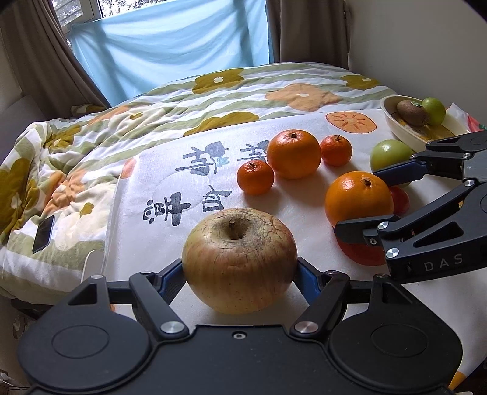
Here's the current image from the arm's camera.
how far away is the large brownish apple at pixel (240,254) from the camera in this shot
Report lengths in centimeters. 11.3
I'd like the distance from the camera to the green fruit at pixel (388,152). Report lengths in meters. 0.188
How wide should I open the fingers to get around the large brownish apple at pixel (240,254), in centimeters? 6.4
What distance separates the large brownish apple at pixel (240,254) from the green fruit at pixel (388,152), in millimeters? 185
